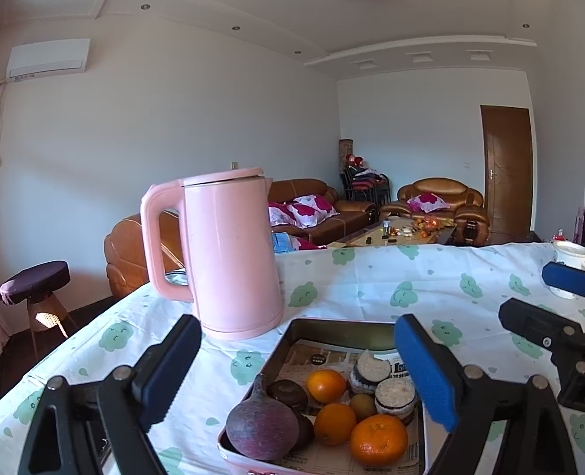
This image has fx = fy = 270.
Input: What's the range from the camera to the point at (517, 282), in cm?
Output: around 39.4 centimeters
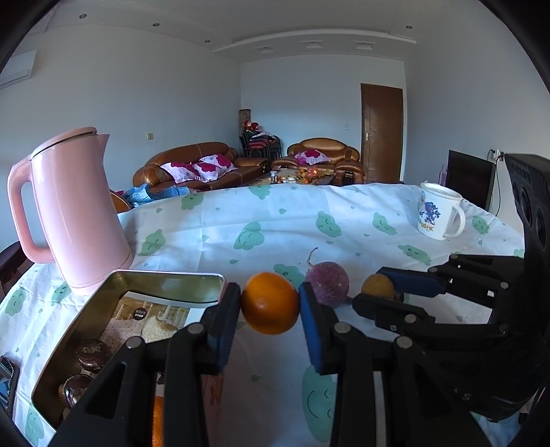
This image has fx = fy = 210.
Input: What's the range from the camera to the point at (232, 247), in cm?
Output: around 33.0 centimeters
